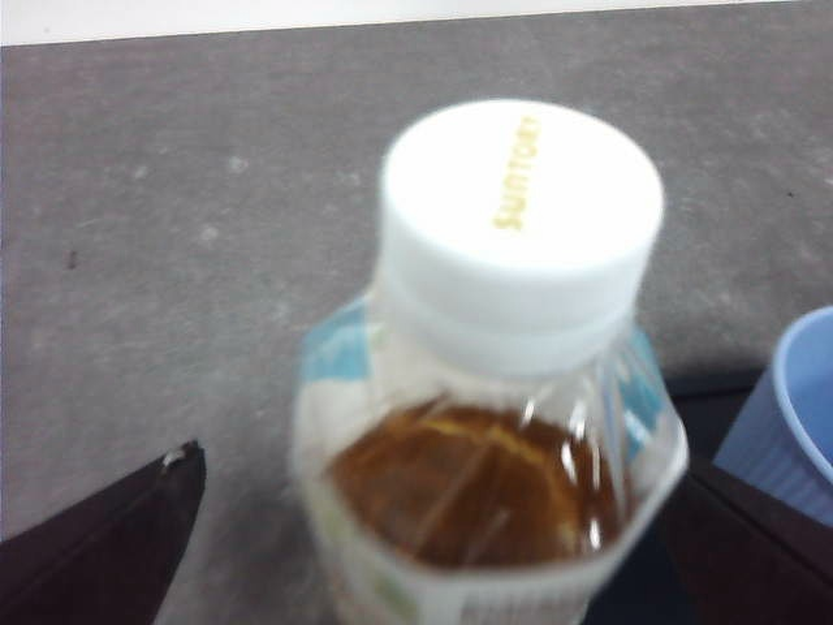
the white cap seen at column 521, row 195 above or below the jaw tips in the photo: above
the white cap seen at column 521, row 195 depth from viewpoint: 131 mm
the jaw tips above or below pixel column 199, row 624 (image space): above
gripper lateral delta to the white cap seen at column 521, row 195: right 20 mm
